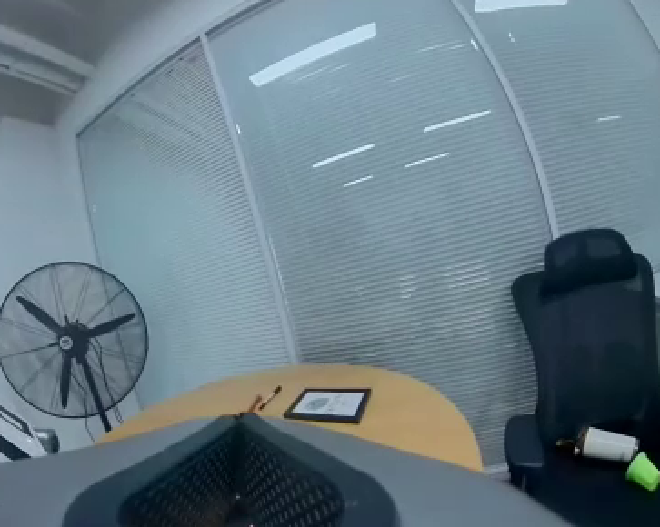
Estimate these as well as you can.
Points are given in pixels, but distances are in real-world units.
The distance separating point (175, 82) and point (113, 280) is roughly 41.5 inches.
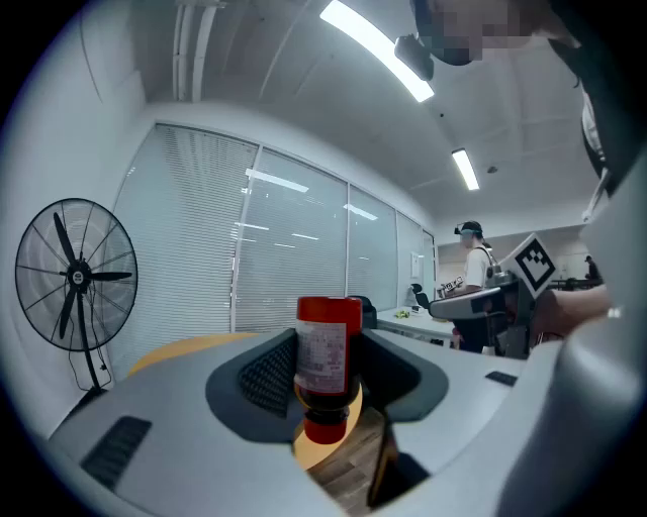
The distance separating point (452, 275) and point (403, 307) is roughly 91.8 inches.
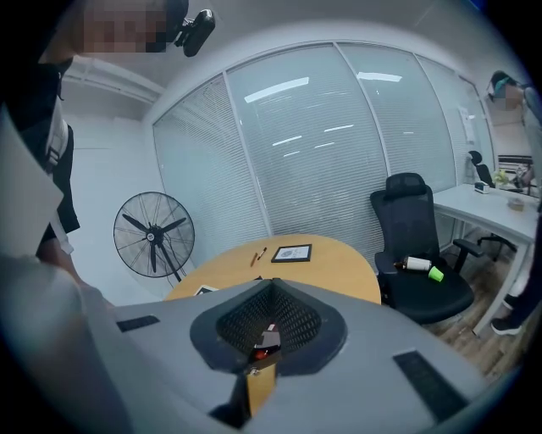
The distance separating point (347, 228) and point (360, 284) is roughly 28.1 inches.
